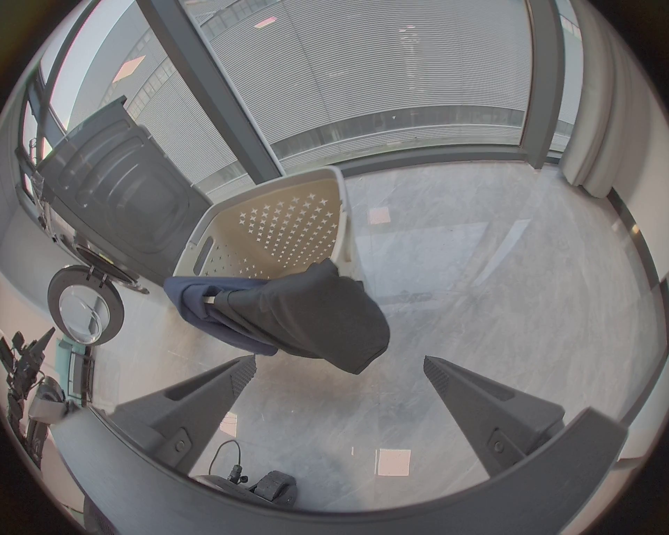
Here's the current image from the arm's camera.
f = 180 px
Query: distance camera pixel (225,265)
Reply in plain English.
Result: Somewhere near 453 millimetres.
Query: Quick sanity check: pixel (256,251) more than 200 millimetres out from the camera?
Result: Yes
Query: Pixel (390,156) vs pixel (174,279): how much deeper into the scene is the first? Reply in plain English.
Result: Depth difference is 520 millimetres.
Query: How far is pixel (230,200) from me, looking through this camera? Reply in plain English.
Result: Pixel (230,200) sits about 396 millimetres away.
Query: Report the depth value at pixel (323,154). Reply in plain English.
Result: It's roughly 866 millimetres from the lens.
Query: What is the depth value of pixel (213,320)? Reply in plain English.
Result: Looks like 311 millimetres.
